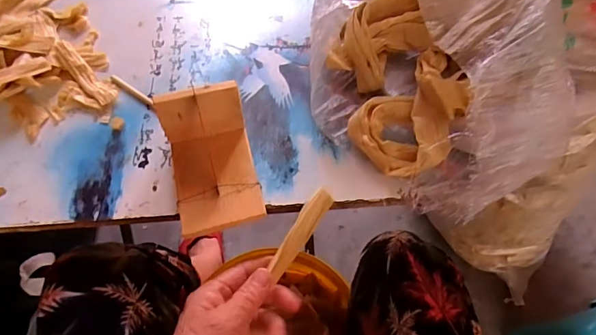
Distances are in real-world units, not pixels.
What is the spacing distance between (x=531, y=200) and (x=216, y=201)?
18.19 inches

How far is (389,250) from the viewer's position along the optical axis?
0.523 m

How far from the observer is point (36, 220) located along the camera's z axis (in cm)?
37.9

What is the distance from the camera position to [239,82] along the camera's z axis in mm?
461

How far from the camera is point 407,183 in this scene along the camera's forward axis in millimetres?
392

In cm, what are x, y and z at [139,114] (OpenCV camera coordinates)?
(-16.3, -5.4, 43.4)

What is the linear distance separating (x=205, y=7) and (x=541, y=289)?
770 millimetres

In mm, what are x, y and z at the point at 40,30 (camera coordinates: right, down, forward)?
(-288, -154, 474)

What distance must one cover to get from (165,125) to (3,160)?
0.164 m

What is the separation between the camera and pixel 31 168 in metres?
0.402

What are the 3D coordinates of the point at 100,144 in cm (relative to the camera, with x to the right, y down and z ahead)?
(-19.4, -2.3, 41.5)

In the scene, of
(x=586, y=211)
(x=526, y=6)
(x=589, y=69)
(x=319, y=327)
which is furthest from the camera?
(x=586, y=211)

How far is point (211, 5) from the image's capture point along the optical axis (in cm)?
52.3

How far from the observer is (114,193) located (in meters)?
0.391

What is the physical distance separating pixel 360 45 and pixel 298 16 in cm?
11.7

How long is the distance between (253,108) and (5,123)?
9.73 inches

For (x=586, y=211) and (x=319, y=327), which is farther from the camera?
(x=586, y=211)

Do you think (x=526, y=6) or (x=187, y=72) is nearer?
(x=526, y=6)

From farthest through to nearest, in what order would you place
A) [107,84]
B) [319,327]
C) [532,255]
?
[532,255]
[319,327]
[107,84]

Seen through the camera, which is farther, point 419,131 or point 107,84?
point 107,84

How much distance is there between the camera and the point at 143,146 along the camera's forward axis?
1.368ft

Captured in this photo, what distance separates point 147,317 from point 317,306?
0.260 metres

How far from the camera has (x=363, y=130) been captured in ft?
1.328
